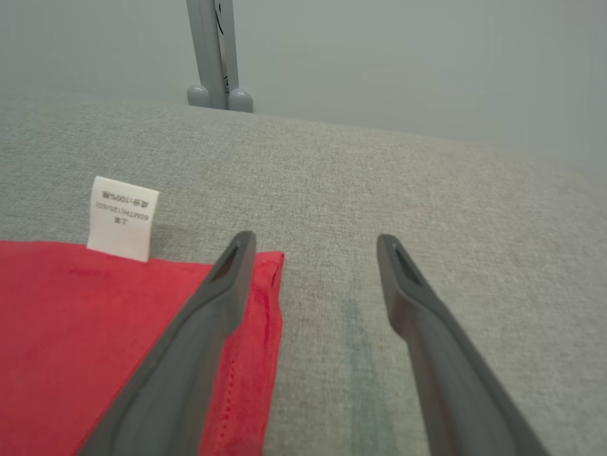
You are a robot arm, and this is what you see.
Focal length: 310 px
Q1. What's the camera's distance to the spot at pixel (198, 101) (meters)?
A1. approximately 0.527 m

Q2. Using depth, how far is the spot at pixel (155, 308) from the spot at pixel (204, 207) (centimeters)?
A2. approximately 6.1 cm

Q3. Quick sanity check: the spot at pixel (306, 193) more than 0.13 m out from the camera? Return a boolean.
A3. true

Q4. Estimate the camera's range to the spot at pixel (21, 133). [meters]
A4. approximately 0.204 m

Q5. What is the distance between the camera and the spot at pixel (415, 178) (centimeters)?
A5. approximately 20.5 cm

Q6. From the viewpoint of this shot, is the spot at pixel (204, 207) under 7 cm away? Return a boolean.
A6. false

